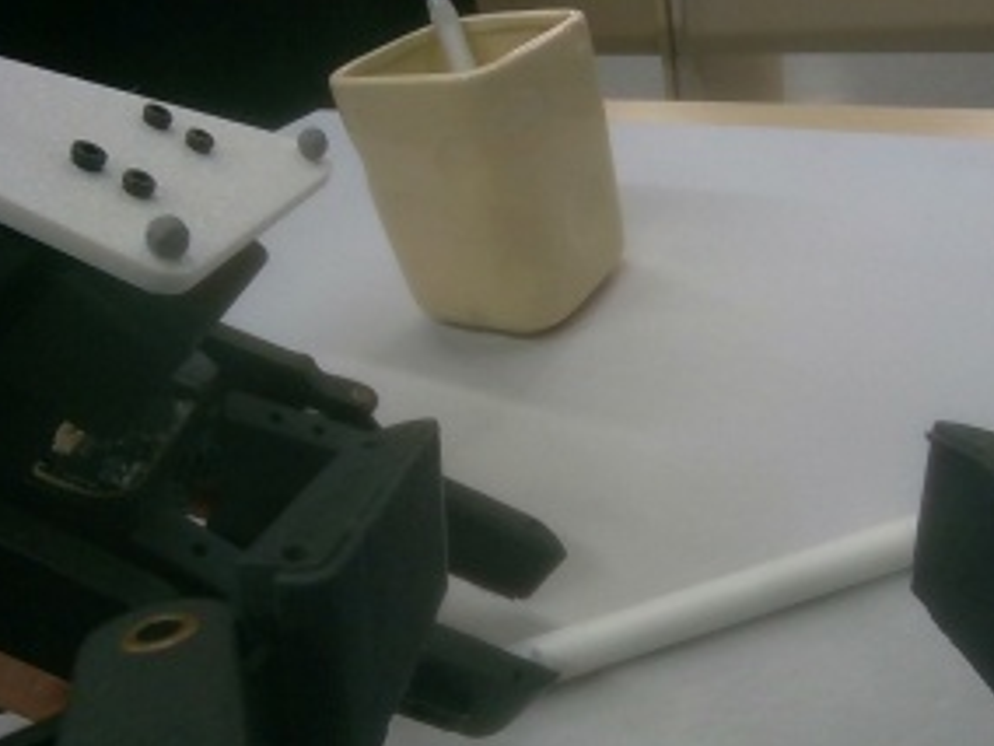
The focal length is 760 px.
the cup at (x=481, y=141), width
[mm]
97
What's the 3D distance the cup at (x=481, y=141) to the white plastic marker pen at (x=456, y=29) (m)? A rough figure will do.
0.08
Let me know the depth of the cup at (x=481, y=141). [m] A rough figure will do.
0.27
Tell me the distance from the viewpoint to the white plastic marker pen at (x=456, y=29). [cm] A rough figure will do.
31
